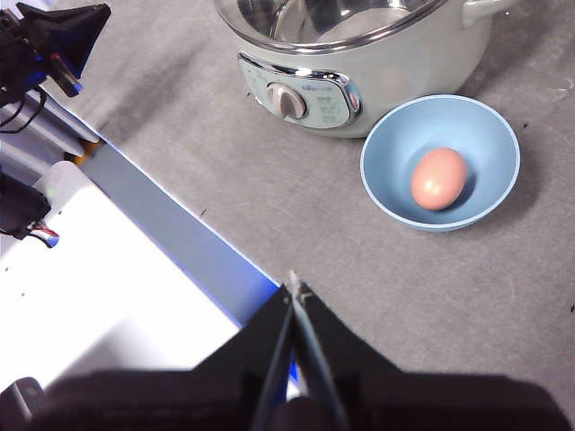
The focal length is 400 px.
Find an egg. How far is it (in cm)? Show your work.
Position in the image: (439, 178)
Opposite edges: (422, 207), (454, 151)
Span in pixels = sqrt((454 - 422)^2 + (207 - 151)^2) = 64 px
Actual span ≈ 5.4 cm
Distance = focal length * actual span / span in pixels = 400 * 5.4 / 64 = 33.8 cm
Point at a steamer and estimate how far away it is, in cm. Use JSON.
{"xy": [395, 67], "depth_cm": 31.5}
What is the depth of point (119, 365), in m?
0.409
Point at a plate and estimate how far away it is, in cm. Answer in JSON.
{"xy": [386, 184], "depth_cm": 37.1}
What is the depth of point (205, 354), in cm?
38.7
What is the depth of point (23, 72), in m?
0.382
